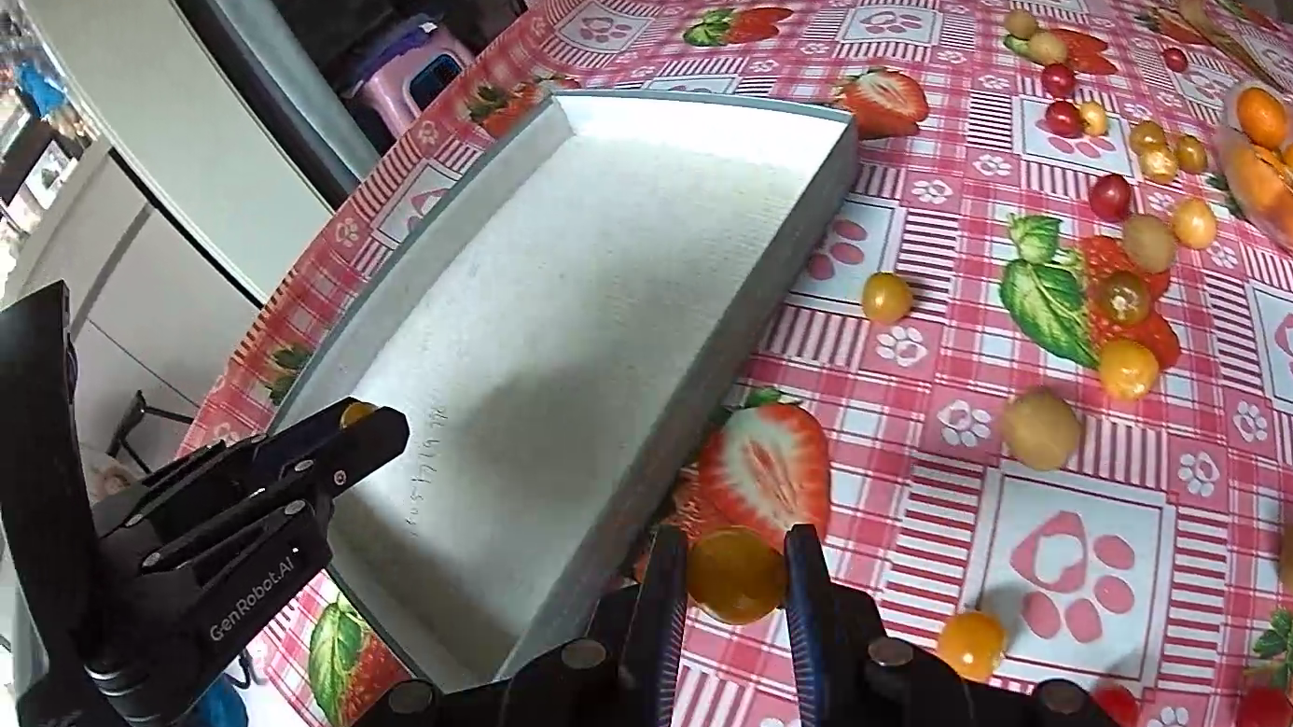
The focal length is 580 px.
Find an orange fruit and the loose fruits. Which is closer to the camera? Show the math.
Orange fruit: pixel (735, 573), depth ≈ 11.2 cm
Loose fruits: pixel (1043, 428), depth ≈ 16.5 cm
Depths: 11.2 < 16.5
Closer: orange fruit
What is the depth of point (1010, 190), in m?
0.245
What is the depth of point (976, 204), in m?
0.245
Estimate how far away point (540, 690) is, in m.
0.065
